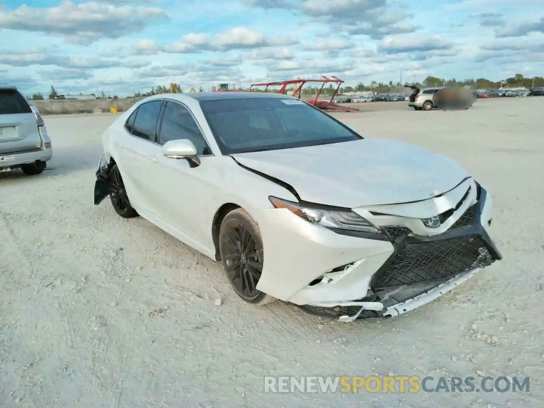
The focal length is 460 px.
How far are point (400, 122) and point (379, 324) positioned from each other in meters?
18.6

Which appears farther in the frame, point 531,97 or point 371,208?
point 531,97

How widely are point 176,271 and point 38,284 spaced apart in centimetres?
120

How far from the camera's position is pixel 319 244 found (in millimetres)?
2809

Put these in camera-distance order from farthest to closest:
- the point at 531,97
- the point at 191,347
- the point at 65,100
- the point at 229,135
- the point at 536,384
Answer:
the point at 531,97
the point at 65,100
the point at 229,135
the point at 191,347
the point at 536,384

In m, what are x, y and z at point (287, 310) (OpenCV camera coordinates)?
(0.12, 0.82, 3.52)

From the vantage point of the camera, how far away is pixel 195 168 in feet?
12.7

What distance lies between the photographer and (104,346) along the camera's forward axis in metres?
3.08

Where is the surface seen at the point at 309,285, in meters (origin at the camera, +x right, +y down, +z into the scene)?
(0.24, 0.53, 2.96)

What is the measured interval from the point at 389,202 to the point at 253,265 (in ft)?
3.65

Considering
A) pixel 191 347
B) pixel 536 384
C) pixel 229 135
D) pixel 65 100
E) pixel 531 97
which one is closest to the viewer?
pixel 536 384

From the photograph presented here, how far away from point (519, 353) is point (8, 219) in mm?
6014

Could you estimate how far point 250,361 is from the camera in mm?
2895

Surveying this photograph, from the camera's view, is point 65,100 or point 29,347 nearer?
point 29,347

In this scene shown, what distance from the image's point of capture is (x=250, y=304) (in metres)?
3.57

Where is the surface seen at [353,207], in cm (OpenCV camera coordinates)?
(51, 2, 285)

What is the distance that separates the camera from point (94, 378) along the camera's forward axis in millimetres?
2750

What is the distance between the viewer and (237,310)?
3521mm

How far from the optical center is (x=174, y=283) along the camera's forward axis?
4.03 m

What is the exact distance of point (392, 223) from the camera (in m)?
2.89

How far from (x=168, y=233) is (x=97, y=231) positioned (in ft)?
3.47

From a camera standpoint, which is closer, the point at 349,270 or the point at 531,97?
the point at 349,270

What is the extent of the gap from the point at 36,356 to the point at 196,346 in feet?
3.40
